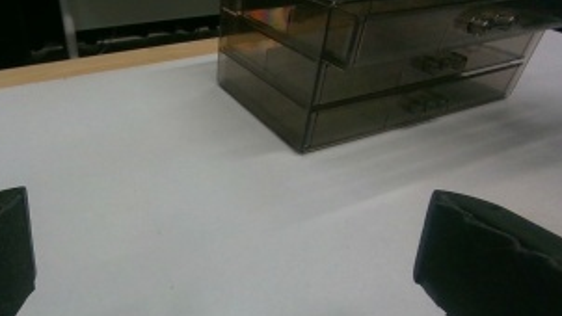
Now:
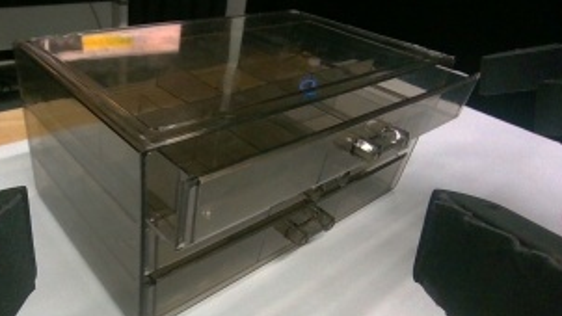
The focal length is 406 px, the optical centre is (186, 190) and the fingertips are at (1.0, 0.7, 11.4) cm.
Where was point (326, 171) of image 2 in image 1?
[445, 40]
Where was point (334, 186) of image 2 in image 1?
[451, 73]
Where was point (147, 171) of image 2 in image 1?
[331, 21]
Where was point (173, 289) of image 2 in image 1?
[327, 125]
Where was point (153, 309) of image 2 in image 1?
[312, 136]
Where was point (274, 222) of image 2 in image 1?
[400, 94]
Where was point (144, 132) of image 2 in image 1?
out of view
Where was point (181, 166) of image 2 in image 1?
[352, 13]
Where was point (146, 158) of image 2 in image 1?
[331, 12]
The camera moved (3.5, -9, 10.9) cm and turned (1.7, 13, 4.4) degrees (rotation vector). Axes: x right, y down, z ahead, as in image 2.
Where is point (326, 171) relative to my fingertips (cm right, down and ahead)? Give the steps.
Same point in image 1: (445, 40)
Lens distortion: small
Without the rotation = (445, 40) rotated by (-1.7, -13, -4.4) degrees = (318, 54)
Disparity in y = 54 − 171 = -117 px
Pixels from centre = 54 − 190 = -136 px
Depth = (focal length × move down − pixels from centre × move ahead) ÷ disparity = (406 × (-9) − (-136) × 10.9) ÷ (-117) = (-3654 − (-1482.4)) ÷ (-117) = -2171.6 ÷ (-117) = 18.6 cm
Right of the camera = (x − centre x) × depth ÷ focal length = (326 − 186) × 18.6 ÷ 406 = 6.4 cm
Down from the camera = (y − centre y) × depth ÷ focal length = (171 − 190) × 18.6 ÷ 406 = -0.9 cm
From the fingertips = (right, down, depth) − fingertips = (6.4, -0.9, 18.6) − (1.0, 0.7, 11.4) = (5.4, -1.6, 7.2) cm
Between the fingers? no
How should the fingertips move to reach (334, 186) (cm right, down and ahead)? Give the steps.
Same point in image 1: (451, 73)
Lens distortion: small
Without the rotation = (451, 73) rotated by (-1.7, -13, -4.4) degrees = (326, 83)
Disparity in y = 83 − 186 = -103 px
Pixels from centre = 83 − 190 = -107 px
Depth = (focal length × move down − pixels from centre × move ahead) ÷ disparity = (406 × (-9) − (-107) × 10.9) ÷ (-103) = (-3654 − (-1166.3)) ÷ (-103) = -2487.7 ÷ (-103) = 24.2 cm
Right of the camera = (x − centre x) × depth ÷ focal length = (334 − 186) × 24.2 ÷ 406 = 8.8 cm
Down from the camera = (y − centre y) × depth ÷ focal length = (186 − 190) × 24.2 ÷ 406 = -0.2 cm
From the fingertips = (right, down, depth) − fingertips = (8.8, -0.2, 24.2) − (1.0, 0.7, 11.4) = (7.8, -0.9, 12.8) cm
Between the fingers? no
